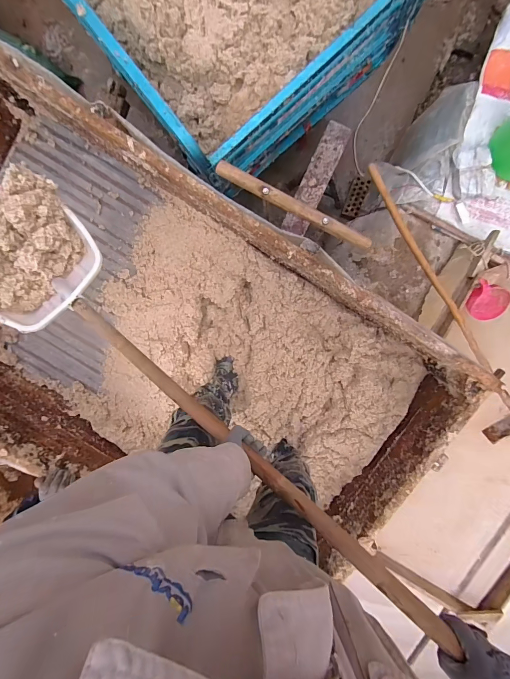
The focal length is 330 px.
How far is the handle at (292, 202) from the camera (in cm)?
75.2
